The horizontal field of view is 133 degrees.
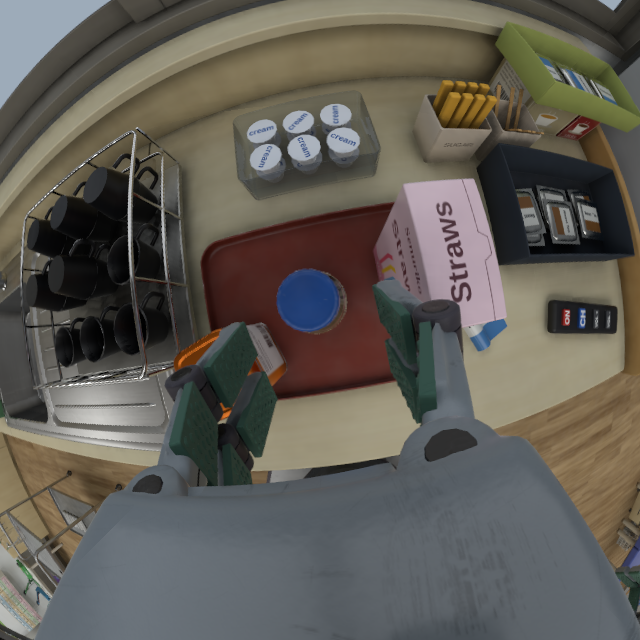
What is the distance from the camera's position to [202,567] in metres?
0.023

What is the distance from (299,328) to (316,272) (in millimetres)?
44

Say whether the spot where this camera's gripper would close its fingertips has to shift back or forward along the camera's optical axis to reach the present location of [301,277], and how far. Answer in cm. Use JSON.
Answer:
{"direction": "forward", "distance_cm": 7.7}

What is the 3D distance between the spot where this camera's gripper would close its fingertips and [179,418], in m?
0.074

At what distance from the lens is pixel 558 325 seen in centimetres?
29.4

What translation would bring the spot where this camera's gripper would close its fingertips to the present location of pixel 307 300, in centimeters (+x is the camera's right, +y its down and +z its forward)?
(-1.0, -3.4, 7.8)

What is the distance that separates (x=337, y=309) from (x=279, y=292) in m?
0.046

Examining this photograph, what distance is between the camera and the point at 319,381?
0.346m

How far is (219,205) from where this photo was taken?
13.90 inches

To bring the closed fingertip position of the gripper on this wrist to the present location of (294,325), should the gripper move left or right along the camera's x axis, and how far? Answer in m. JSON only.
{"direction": "left", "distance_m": 0.019}

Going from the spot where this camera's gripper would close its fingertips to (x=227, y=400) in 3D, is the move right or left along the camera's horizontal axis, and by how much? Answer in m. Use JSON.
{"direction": "left", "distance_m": 0.036}

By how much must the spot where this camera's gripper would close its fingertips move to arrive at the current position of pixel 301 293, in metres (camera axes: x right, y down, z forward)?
(-0.014, -0.039, 0.078)

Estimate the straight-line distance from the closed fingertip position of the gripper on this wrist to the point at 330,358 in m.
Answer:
0.218

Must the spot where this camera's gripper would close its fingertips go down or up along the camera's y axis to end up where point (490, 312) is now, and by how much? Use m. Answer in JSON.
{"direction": "up", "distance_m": 0.024}

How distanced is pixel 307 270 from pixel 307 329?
4.4cm

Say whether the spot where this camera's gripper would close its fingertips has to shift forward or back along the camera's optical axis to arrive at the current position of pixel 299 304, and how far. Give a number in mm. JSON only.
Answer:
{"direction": "forward", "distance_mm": 78}

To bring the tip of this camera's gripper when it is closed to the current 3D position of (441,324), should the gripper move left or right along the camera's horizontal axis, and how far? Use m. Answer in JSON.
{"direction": "right", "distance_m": 0.036}

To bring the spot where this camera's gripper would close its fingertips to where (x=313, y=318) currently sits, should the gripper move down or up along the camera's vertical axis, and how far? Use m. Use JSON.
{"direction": "up", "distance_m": 0.021}

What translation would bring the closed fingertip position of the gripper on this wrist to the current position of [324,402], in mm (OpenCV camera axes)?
(6, 88, 221)

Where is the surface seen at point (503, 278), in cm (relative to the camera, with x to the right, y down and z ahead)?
(25.4, -5.7, 32.0)
